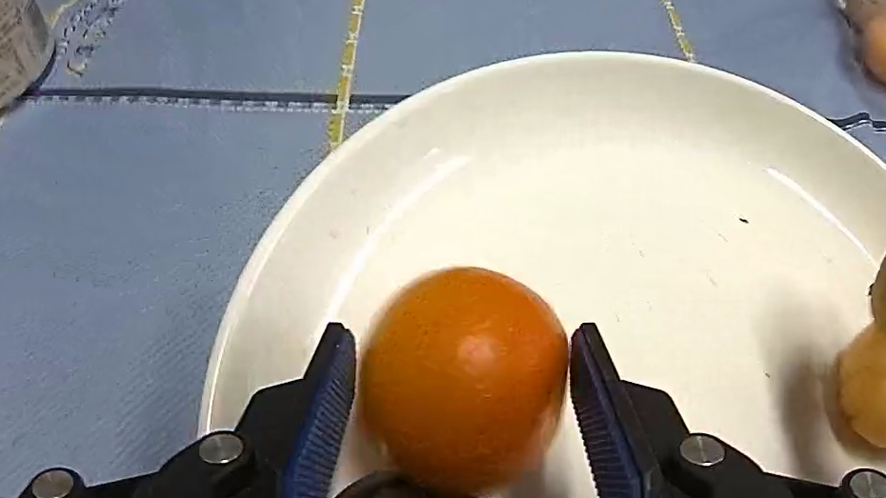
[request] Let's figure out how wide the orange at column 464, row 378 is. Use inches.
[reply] About 1.6 inches across.
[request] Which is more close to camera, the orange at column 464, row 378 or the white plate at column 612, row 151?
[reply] That would be the orange.
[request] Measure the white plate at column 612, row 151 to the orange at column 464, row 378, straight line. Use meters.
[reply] They're about 0.119 meters apart.
